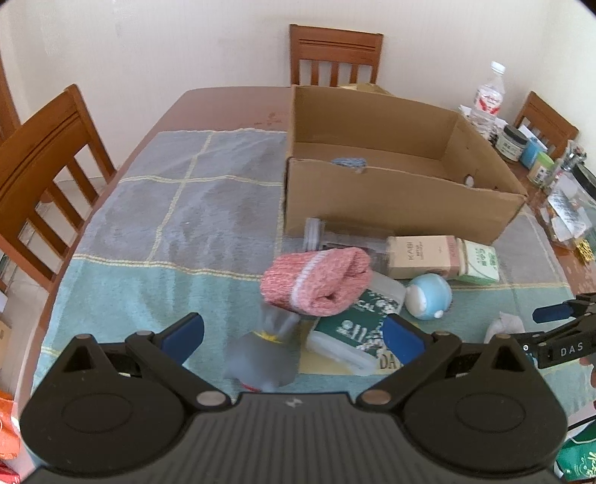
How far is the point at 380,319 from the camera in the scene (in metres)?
0.22

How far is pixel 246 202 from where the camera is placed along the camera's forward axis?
346mm

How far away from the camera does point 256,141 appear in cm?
44.4

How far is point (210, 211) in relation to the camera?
13.01 inches

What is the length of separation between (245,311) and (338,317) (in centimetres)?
9.2

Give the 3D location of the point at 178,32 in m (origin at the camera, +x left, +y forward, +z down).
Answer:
(0.504, 0.866, -0.901)

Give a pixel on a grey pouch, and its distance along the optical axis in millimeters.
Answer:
(265, 357), 194 millimeters

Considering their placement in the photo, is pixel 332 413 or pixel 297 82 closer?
pixel 332 413

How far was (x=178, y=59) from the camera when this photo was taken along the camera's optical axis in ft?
3.17

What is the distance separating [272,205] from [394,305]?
0.642 feet

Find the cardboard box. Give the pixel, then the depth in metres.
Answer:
[394,200], 0.265 metres

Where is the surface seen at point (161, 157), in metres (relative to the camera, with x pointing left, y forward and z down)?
(0.228, 0.413, -0.144)

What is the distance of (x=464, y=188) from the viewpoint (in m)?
0.24

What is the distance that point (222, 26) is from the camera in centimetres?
87.5

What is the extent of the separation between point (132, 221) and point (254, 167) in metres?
0.19

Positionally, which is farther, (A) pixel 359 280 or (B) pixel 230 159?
(B) pixel 230 159

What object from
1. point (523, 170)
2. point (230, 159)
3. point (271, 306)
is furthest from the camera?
point (523, 170)

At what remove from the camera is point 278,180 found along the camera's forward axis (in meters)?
0.38

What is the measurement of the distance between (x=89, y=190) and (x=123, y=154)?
1.00 m
